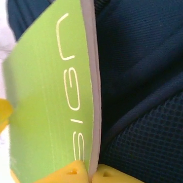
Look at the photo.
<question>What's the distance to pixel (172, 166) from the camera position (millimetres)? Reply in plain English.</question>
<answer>About 80 mm.</answer>
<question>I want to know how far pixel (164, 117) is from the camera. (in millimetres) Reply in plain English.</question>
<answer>The depth is 80 mm.</answer>
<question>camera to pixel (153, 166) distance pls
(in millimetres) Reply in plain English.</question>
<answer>Close to 85 mm.</answer>
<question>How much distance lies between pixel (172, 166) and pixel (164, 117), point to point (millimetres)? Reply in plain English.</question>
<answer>Around 21 mm, point to point.</answer>
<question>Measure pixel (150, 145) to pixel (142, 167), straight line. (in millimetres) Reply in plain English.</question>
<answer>About 12 mm apart.</answer>
